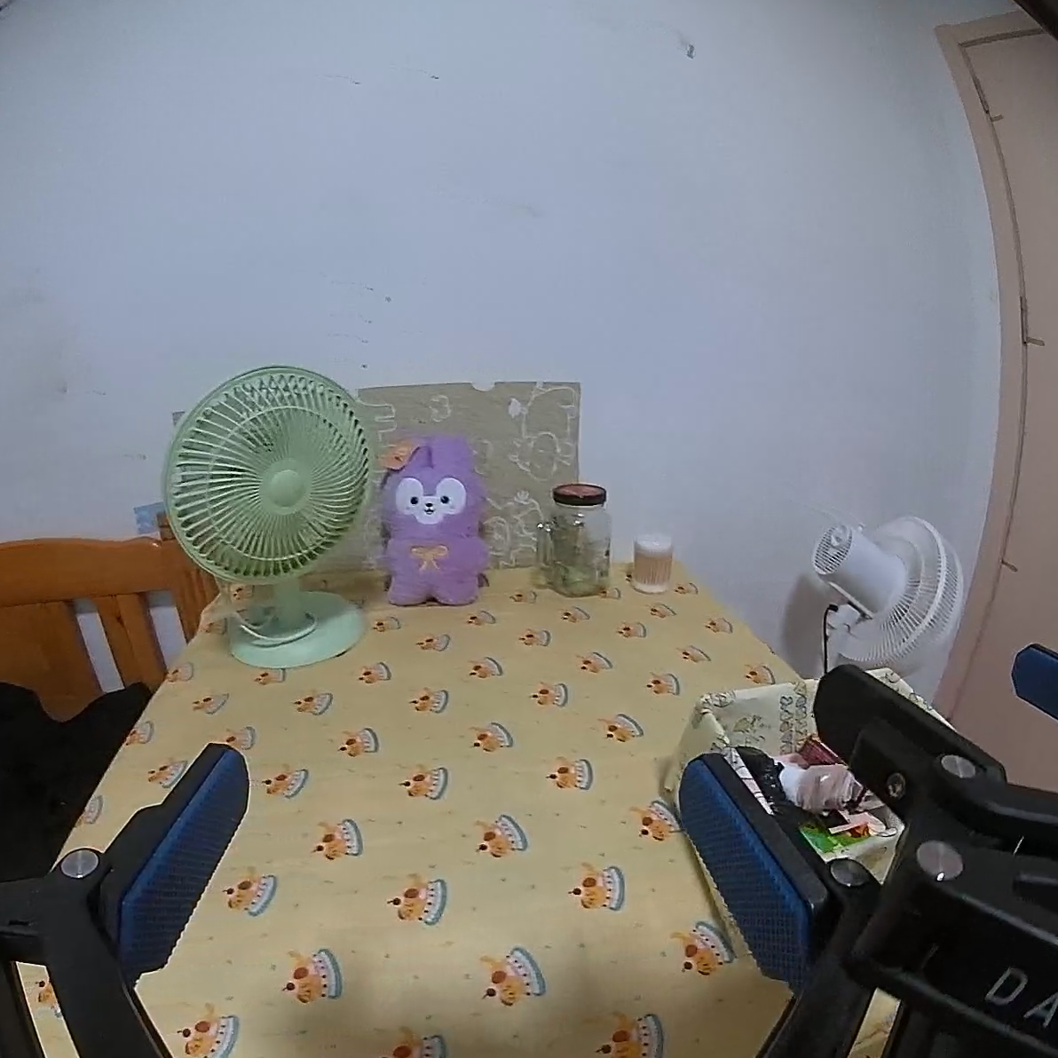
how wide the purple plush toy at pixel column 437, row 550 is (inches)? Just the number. 4.9
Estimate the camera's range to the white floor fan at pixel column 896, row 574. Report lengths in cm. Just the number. 68.0
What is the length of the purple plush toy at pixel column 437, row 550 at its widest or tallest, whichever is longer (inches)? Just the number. 9.0
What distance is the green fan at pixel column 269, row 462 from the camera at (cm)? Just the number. 47.2
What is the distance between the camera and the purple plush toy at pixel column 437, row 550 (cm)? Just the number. 69.9
